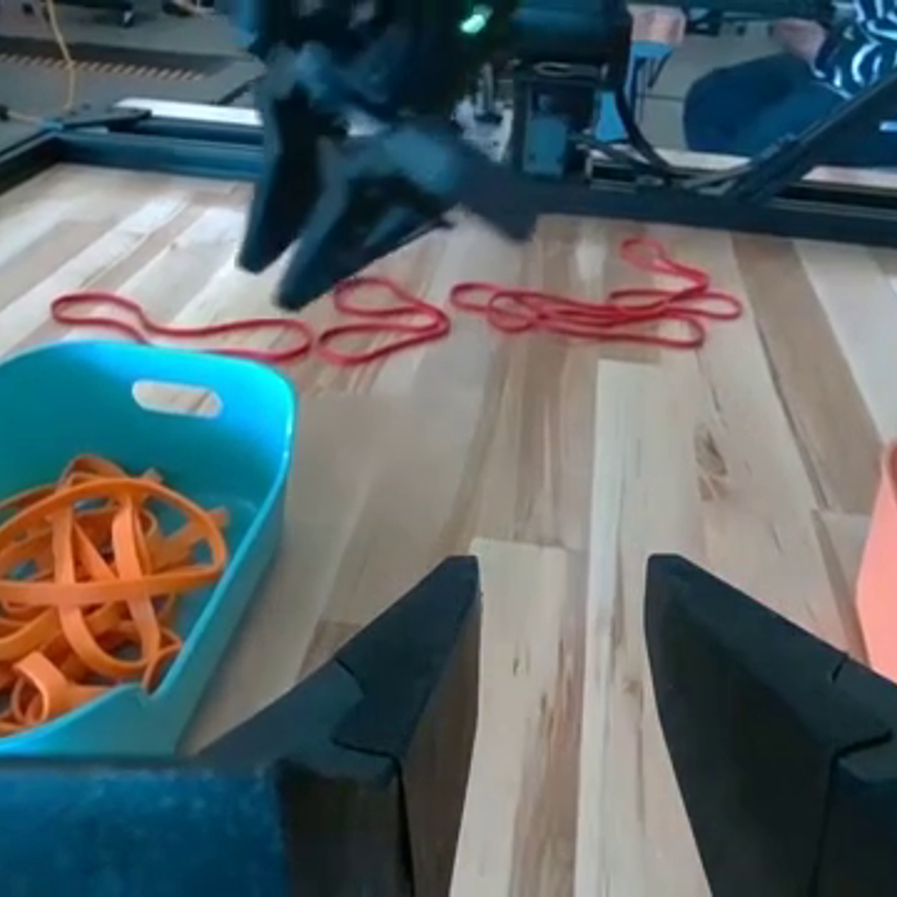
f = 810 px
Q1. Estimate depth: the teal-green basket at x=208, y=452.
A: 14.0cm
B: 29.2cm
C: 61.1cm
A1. B

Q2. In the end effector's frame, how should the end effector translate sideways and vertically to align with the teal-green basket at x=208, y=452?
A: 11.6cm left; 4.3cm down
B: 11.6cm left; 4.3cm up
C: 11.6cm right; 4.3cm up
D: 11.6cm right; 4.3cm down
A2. A

